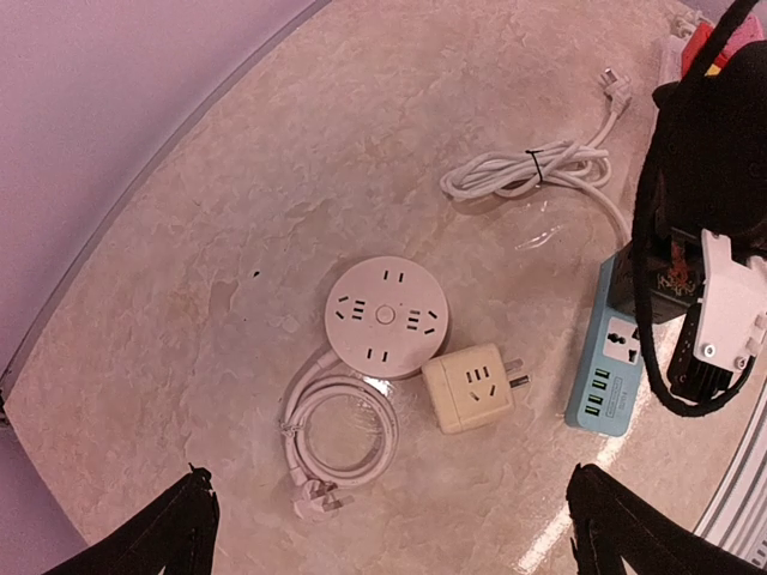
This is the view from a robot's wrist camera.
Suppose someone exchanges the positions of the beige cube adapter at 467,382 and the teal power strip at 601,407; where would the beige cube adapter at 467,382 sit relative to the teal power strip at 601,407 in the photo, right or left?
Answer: right
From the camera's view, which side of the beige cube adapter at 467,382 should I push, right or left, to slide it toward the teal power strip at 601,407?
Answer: left
